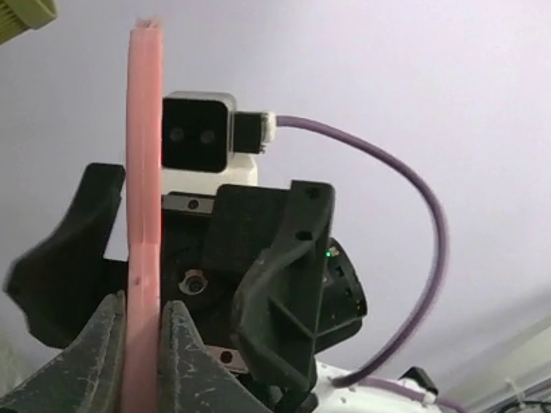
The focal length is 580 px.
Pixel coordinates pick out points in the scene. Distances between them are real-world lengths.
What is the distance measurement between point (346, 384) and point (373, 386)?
4.1 cm

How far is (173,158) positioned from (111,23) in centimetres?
43.3

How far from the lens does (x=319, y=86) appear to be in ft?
2.472

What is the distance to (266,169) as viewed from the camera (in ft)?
2.511

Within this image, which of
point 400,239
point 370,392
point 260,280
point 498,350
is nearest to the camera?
point 260,280

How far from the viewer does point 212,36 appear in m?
0.716

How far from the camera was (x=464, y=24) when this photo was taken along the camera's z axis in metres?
0.773

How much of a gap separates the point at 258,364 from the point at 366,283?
632mm

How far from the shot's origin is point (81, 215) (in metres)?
0.265

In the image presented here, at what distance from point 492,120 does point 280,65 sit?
0.933ft

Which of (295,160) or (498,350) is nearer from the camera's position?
(295,160)

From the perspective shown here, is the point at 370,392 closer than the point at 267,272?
No

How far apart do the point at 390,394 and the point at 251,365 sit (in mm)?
321

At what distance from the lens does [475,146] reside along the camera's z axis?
809 mm

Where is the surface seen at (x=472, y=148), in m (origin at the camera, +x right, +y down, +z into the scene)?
(0.249, -0.074, 0.809)

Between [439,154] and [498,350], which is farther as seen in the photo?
[498,350]

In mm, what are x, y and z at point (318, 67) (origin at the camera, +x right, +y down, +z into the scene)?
(49, -171, 749)

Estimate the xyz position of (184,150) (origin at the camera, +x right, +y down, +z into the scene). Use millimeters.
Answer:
(-52, -31, 327)

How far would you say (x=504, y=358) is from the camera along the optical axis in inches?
34.94

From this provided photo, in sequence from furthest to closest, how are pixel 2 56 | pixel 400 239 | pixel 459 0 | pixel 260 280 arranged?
1. pixel 400 239
2. pixel 459 0
3. pixel 2 56
4. pixel 260 280

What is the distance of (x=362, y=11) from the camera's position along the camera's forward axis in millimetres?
745

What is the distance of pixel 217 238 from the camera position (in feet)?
0.955

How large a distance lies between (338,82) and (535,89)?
25.4 cm
